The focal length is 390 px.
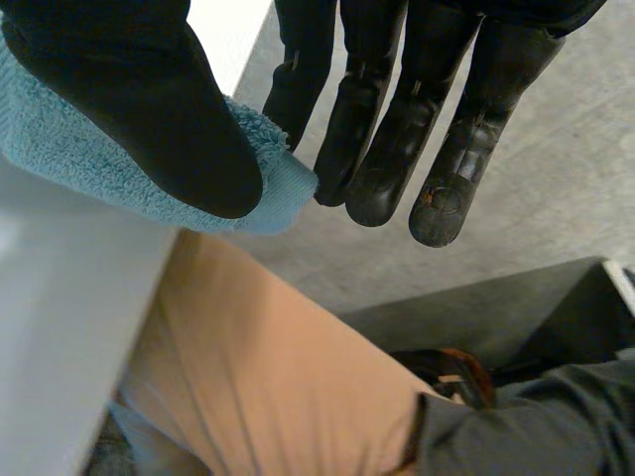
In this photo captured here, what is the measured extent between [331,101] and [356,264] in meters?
0.49

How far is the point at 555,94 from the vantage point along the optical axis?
2.256 ft

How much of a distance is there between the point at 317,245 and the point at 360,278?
0.586ft

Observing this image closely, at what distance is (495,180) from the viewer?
836 millimetres

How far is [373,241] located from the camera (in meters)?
1.00

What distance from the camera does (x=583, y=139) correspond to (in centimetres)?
74.8

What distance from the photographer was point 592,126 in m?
0.73

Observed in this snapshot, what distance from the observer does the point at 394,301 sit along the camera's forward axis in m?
1.19

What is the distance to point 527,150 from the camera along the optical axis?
2.540ft

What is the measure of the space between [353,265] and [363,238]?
0.366 ft

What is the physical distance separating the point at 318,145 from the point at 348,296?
1.777 feet

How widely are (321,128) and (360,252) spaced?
0.39 m

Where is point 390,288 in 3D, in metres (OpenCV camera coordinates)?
(0.222, 0.155, 1.139)

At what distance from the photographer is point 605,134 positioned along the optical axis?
738 mm

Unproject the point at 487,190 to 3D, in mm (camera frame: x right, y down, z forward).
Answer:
(382, -96, 856)

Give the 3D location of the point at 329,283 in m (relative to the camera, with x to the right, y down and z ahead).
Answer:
(0.046, 0.141, 1.141)

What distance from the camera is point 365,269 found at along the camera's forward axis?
108.2 cm

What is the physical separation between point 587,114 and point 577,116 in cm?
1.6
